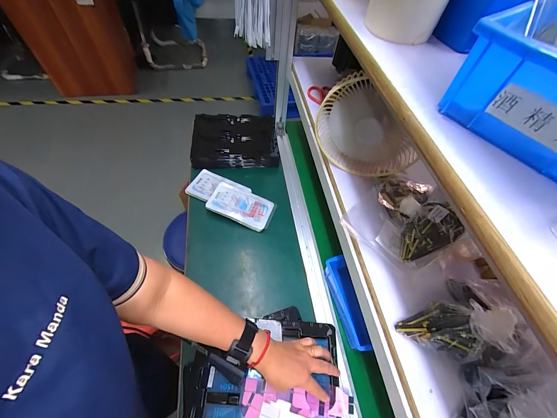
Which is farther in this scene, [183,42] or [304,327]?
[183,42]

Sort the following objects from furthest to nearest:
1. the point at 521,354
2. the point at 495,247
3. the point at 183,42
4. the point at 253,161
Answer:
the point at 183,42 > the point at 253,161 > the point at 521,354 > the point at 495,247

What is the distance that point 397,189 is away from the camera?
46.5 cm

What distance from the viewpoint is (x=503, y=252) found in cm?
14.5

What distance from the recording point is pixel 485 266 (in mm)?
424

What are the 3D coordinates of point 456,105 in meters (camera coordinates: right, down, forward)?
(0.140, -0.081, 0.199)

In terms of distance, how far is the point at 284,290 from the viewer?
0.620 m

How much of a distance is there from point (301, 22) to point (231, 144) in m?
2.092

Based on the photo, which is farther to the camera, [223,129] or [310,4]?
[310,4]

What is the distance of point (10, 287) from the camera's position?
7.13 inches

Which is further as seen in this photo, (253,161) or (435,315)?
(253,161)

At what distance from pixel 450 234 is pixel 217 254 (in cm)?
49.7

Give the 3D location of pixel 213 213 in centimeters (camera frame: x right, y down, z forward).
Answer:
(-18.0, 1.2, 69.9)

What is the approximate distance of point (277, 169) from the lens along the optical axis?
821 mm

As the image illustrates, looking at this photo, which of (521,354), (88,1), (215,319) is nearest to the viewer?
(521,354)

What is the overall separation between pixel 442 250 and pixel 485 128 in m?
0.255

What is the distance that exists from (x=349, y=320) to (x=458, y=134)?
457 millimetres

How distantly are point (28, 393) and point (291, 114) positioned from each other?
0.870m

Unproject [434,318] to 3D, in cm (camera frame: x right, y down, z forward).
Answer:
(20.1, 14.2, 32.9)

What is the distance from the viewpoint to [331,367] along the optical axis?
0.472 metres

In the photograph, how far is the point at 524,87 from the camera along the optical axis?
0.539ft

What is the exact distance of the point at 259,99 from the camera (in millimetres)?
2088

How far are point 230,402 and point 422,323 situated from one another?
0.358 metres
